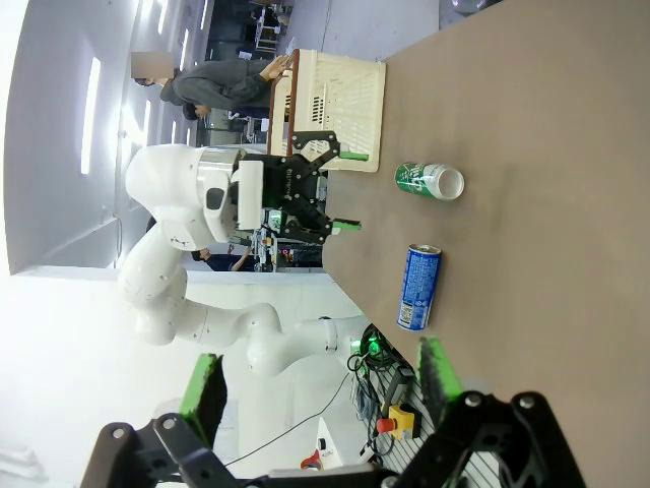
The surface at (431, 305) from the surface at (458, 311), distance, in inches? 2.9 inches
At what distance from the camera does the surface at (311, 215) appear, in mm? 485 millimetres
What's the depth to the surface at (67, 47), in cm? 199.2 centimetres
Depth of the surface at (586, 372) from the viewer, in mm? 284 millimetres
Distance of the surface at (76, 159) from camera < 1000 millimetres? no
